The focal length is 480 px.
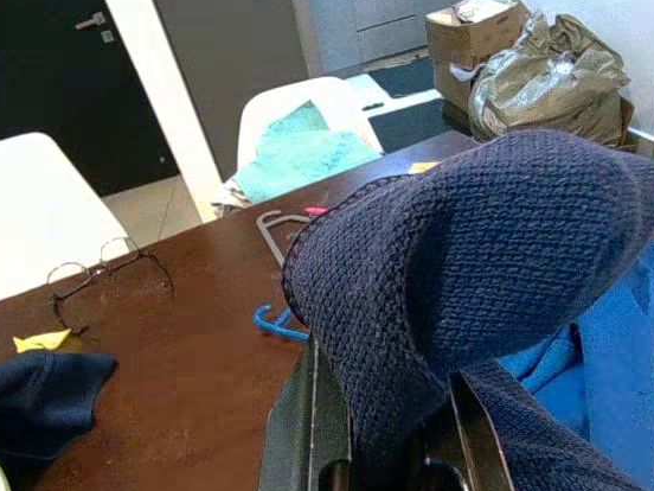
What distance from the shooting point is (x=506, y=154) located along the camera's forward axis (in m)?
0.063

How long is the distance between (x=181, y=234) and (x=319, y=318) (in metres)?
0.652

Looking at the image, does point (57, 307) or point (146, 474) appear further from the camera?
point (57, 307)

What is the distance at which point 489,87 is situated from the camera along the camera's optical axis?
1692mm

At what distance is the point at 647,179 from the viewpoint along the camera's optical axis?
0.211 ft

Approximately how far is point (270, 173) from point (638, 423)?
0.757 metres

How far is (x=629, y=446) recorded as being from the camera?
0.765ft

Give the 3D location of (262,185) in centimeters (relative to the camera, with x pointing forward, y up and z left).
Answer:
(88.7, 10.7, 11.7)

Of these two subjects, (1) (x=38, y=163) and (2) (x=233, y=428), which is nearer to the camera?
(2) (x=233, y=428)

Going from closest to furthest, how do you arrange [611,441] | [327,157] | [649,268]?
1. [611,441]
2. [649,268]
3. [327,157]

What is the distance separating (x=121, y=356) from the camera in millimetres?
502

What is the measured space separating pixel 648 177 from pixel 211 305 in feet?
1.670

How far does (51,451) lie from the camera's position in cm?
41.0

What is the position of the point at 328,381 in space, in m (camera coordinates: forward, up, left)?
(0.074, -0.021, 0.000)

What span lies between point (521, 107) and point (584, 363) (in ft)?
4.892

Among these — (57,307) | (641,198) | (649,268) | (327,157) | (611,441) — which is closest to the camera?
(641,198)

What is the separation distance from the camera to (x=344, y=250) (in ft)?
0.244

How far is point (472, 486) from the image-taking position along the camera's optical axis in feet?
0.203

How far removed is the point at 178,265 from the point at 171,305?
0.271 feet

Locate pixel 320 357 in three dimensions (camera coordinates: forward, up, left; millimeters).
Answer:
(78, -18, 1)

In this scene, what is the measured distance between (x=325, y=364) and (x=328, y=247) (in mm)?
19

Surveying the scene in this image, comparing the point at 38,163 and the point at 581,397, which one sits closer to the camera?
the point at 581,397

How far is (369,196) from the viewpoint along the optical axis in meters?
0.086
